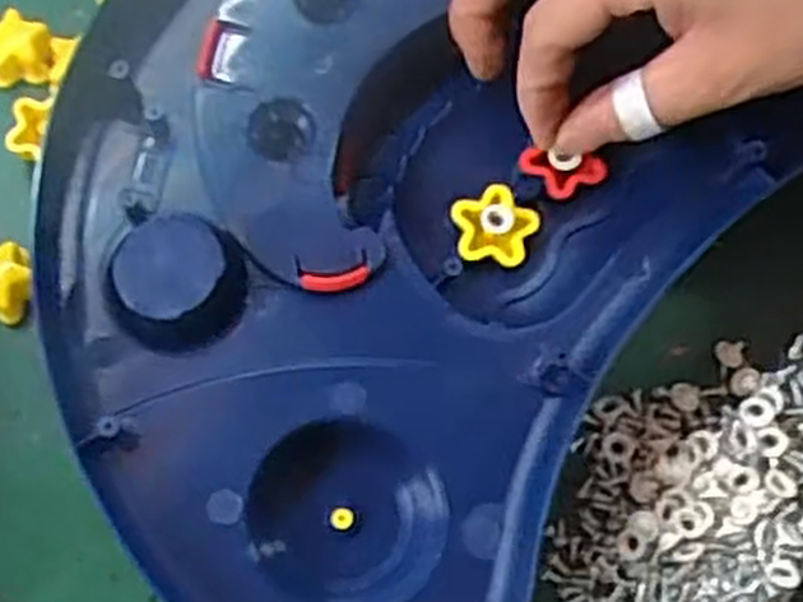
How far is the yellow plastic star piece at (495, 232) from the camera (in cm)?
32.1
